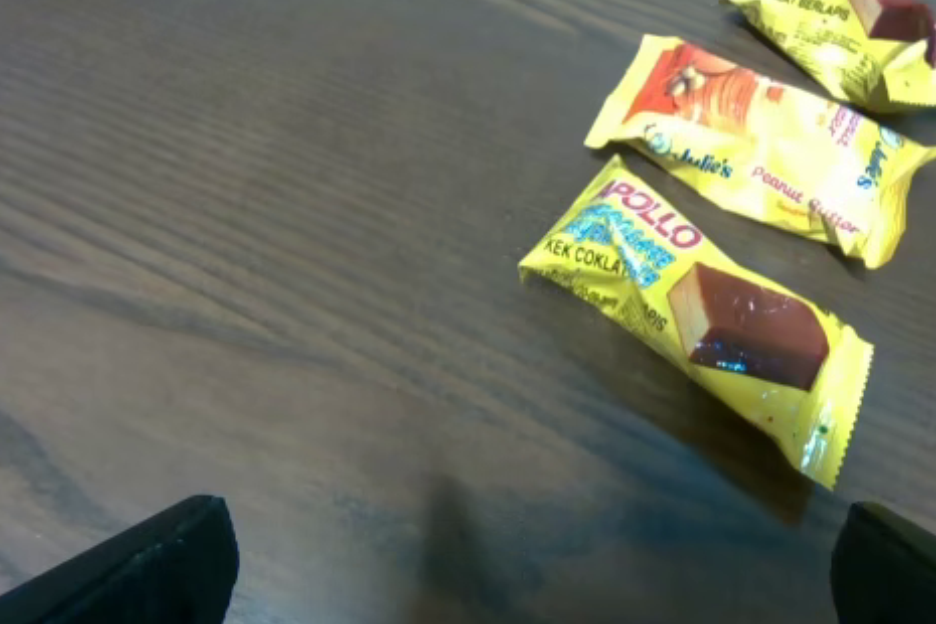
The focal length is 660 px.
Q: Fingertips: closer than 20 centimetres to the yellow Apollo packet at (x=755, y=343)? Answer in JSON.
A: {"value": true}
